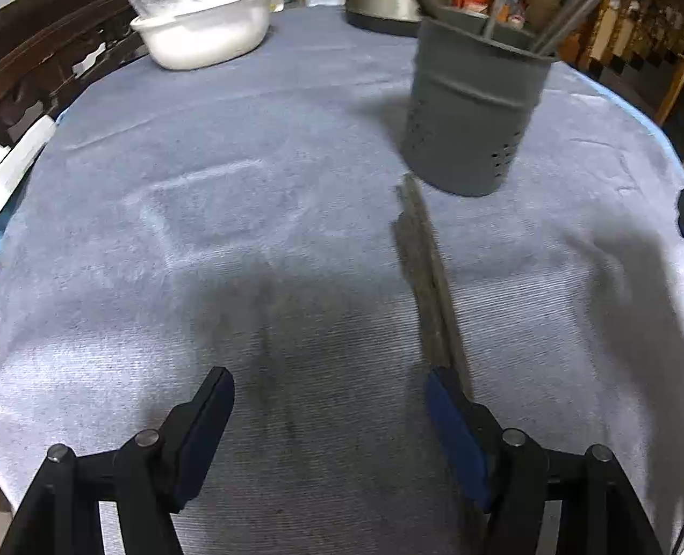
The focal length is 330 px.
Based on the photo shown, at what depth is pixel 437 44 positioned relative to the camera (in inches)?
4.84

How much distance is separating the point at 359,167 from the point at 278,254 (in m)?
0.081

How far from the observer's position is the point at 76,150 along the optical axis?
0.221m

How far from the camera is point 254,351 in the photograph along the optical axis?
13.7 centimetres

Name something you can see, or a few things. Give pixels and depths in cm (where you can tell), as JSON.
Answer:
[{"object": "white power strip", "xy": [6, 171]}, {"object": "blue-grey tablecloth", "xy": [221, 219], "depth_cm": 17.5}, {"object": "grey perforated utensil cup", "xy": [476, 112], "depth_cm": 14.1}]

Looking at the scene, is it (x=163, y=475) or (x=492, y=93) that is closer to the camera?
(x=163, y=475)

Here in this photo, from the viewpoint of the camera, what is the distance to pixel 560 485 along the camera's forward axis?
0.057 metres

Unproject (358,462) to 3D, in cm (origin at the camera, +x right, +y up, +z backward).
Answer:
(0.7, -7.2, -11.5)

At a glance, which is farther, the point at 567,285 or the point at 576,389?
the point at 567,285

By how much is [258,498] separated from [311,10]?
0.654 meters

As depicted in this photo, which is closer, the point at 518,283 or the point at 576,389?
the point at 576,389

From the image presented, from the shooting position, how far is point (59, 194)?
190 millimetres

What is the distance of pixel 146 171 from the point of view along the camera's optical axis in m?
0.200

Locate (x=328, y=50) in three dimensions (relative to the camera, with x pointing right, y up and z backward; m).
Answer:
(-0.012, 0.264, -0.317)

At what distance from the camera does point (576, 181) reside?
0.698 feet

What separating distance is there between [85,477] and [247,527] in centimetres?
7.1

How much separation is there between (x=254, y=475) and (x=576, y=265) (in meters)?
0.207

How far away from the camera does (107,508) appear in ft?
0.303
